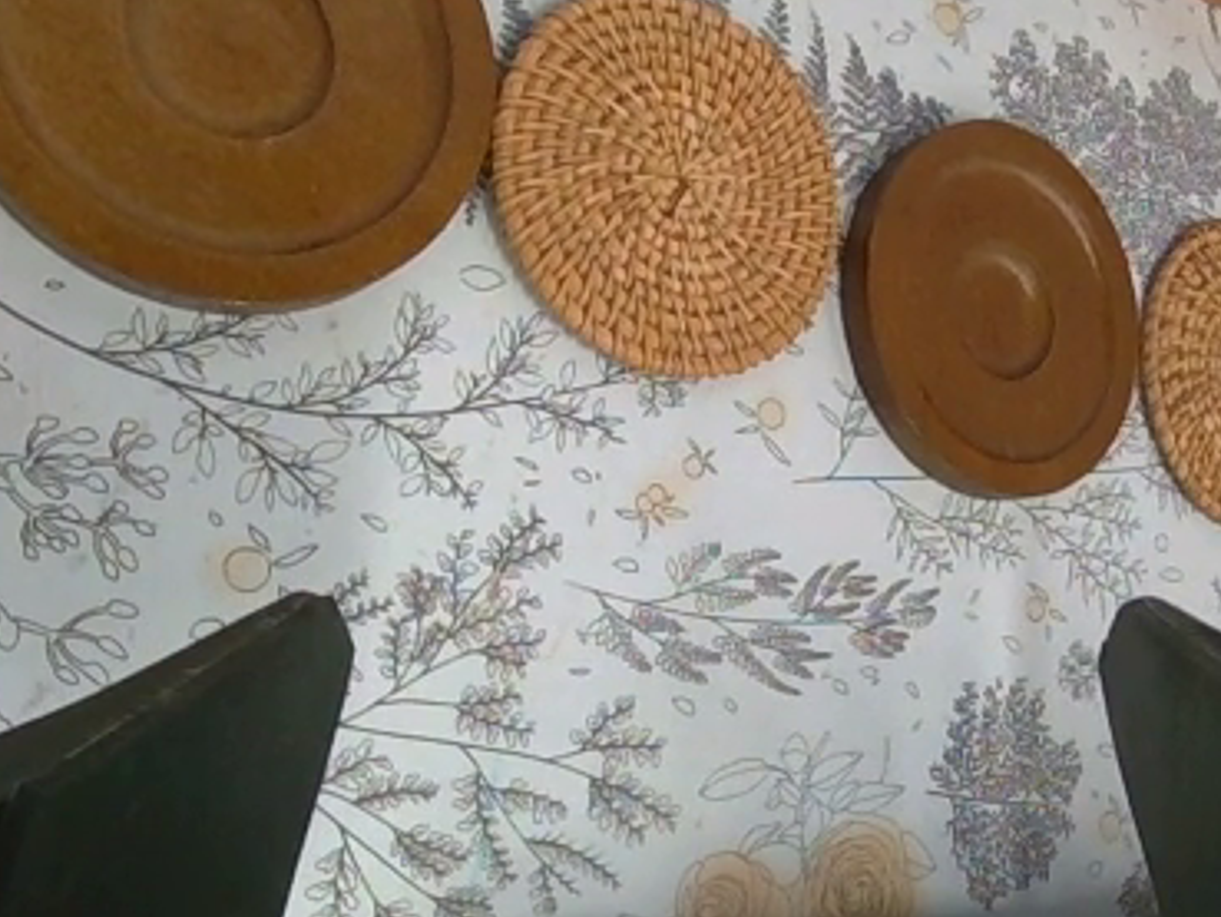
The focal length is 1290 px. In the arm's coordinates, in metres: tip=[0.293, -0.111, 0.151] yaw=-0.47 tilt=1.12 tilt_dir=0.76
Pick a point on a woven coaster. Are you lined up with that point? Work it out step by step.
Woven coaster: at (660, 144)
Spot straight below the gripper: (338, 622)
Gap right in the image ≈ 0.070 m
Gap up in the image ≈ 0.115 m
Image right, in the arm's axes = (cos(yaw), sin(yaw)) = (cos(-0.47), sin(-0.47)) = (0.892, -0.453)
Image up, in the arm's axes = (-sin(yaw), cos(yaw)) = (0.453, 0.892)
Move = gap right * image right + gap up * image up = 0.070 * (0.892, -0.453) + 0.115 * (0.453, 0.892) = (0.115, 0.071) m
Goal = tip + move = (0.293, -0.111) + (0.115, 0.071) = (0.408, -0.040) m
Distance to move = sqrt(0.115^2 + 0.071^2) = 0.135 m
Lined up (within 0.02 m)? 0.135 >= 0.02, so no
